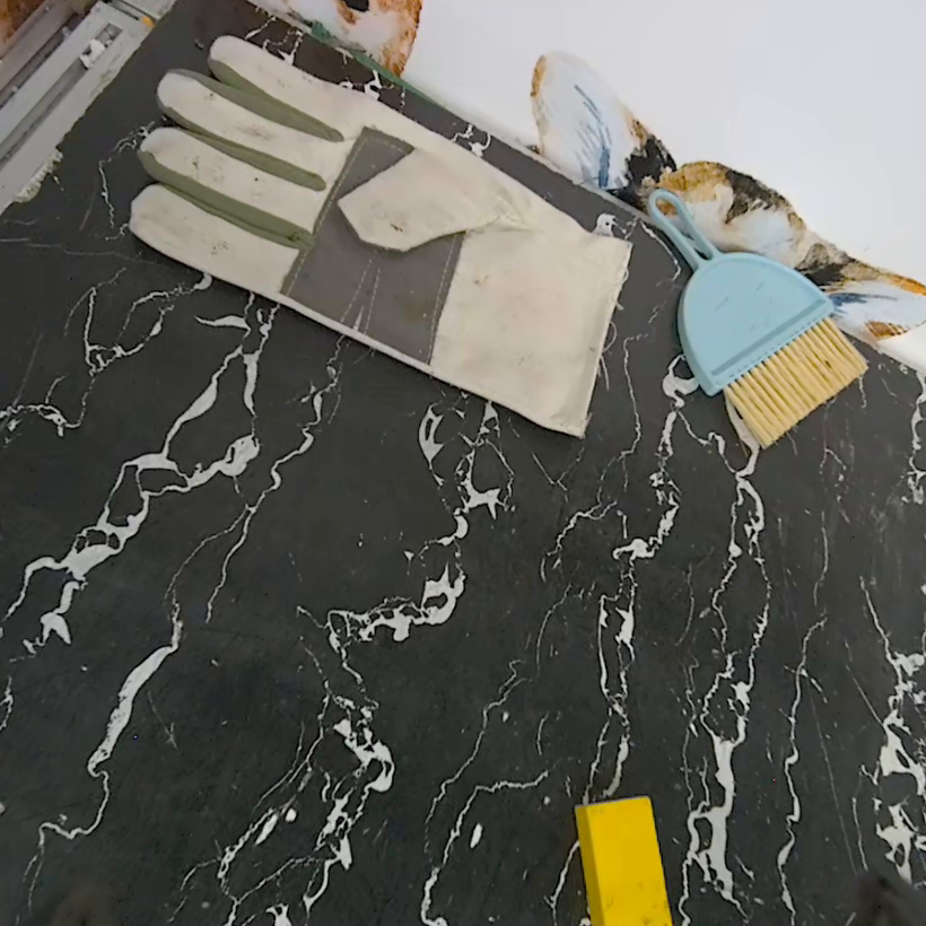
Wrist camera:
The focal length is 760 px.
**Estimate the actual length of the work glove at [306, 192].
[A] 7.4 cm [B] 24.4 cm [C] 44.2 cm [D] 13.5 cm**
B

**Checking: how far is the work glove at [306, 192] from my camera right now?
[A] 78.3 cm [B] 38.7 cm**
B

